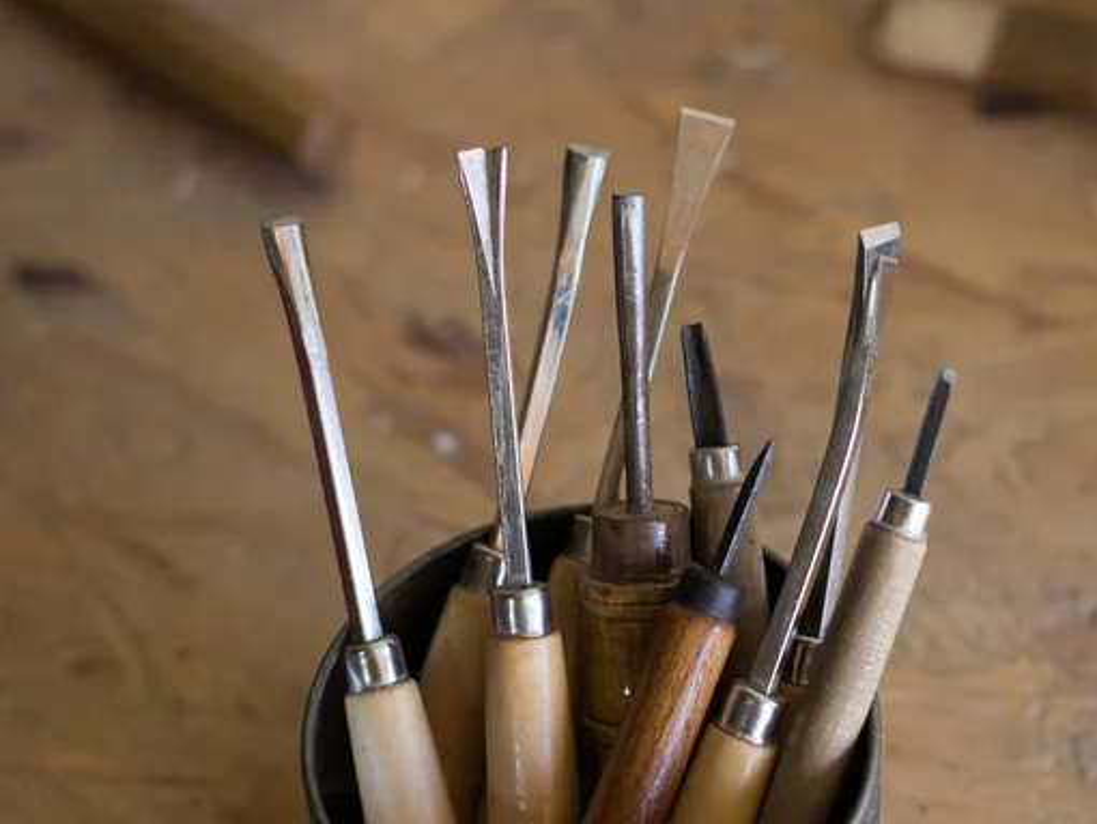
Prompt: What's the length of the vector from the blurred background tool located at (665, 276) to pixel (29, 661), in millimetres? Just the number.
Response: 224

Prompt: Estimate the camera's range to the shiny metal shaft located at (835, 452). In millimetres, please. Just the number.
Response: 419

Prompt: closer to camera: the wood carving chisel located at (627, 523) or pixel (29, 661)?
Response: wood carving chisel located at (627, 523)

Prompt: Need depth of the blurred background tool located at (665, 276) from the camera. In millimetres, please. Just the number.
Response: 475

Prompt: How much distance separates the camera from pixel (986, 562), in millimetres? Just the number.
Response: 619

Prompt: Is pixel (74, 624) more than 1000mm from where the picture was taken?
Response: nope

